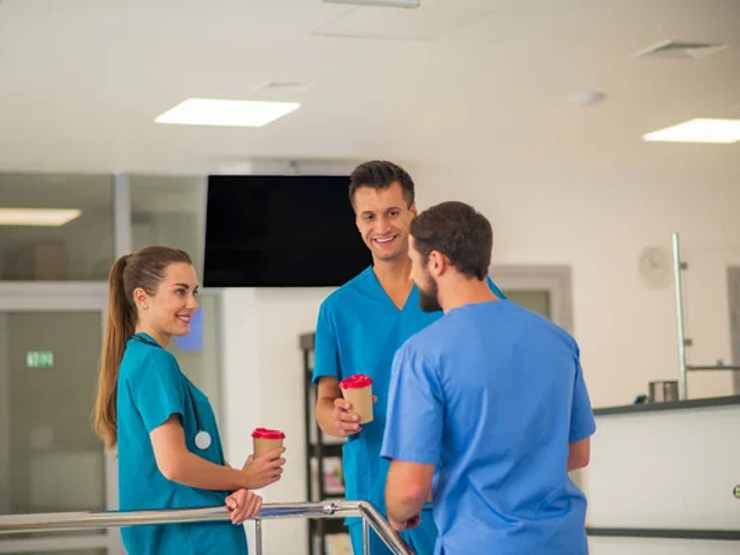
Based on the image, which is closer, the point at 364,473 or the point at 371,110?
the point at 364,473

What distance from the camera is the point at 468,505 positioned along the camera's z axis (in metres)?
2.20

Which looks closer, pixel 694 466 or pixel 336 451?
pixel 694 466

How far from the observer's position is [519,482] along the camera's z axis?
7.17 ft

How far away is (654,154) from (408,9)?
3.92m

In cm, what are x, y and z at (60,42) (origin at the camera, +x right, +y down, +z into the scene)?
(-125, -95, 498)

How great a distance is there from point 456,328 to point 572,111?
186 inches

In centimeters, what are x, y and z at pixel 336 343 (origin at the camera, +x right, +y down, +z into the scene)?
(-8, 15, 286)

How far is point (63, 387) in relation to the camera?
7808mm

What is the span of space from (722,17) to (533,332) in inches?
132

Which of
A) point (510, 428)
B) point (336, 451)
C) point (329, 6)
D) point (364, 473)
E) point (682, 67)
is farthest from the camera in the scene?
point (336, 451)

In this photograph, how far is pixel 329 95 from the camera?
19.9 feet

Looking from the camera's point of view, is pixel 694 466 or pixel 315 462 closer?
pixel 694 466

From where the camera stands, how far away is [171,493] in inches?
99.8

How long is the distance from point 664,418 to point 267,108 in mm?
2538

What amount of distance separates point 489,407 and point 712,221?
7.17 m

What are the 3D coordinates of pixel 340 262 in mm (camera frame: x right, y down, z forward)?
(-156, -78, 6620)

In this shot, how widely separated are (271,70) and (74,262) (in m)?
2.82

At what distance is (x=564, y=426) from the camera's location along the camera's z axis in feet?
7.34

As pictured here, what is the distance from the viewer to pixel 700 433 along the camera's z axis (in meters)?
4.97

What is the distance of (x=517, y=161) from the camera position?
812 cm

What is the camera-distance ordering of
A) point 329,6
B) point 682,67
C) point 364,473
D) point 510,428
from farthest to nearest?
point 682,67 → point 329,6 → point 364,473 → point 510,428

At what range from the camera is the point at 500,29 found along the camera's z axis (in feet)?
16.7
